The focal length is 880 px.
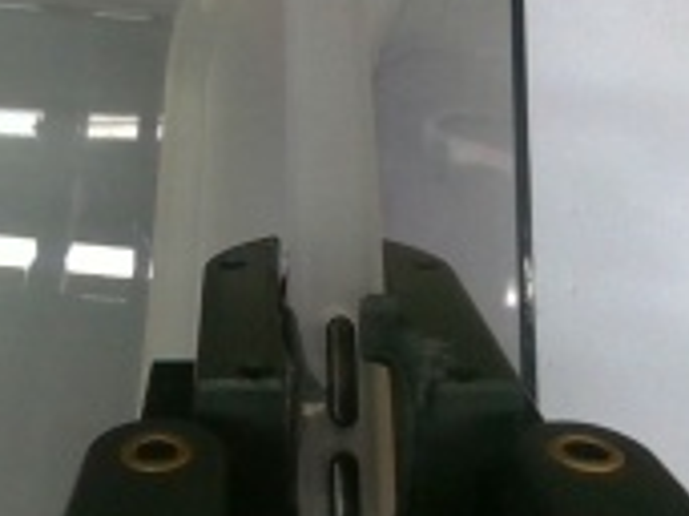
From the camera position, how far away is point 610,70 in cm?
22.5

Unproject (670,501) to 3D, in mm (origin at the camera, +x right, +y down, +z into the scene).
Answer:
(24, 18, 69)

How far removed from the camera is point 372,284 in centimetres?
9.5

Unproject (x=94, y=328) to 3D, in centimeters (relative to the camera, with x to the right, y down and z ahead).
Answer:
(-5.3, 1.5, 18.1)

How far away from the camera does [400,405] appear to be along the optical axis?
83 mm

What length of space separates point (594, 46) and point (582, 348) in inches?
3.06

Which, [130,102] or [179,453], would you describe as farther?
[130,102]

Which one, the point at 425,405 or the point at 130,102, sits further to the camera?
the point at 130,102

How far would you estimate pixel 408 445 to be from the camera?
0.260 ft

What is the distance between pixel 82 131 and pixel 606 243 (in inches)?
4.83

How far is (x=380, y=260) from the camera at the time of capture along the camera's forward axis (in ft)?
0.31

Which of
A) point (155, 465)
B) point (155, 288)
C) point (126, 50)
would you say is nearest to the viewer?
point (155, 465)

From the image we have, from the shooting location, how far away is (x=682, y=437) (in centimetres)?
19.7

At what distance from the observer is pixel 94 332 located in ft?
0.59

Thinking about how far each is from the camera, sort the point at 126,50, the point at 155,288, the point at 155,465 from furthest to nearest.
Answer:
the point at 126,50, the point at 155,288, the point at 155,465

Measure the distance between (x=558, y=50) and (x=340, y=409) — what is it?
0.16 metres

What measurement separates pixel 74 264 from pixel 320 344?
10.9 centimetres

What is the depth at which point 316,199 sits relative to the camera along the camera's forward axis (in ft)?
0.32

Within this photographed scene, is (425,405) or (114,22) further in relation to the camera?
(114,22)

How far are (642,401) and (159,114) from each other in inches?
4.91

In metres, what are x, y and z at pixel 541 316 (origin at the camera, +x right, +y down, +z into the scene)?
(0.043, 0.013, 0.201)

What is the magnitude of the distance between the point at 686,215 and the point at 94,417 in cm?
14.3

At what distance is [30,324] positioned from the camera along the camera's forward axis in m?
0.18
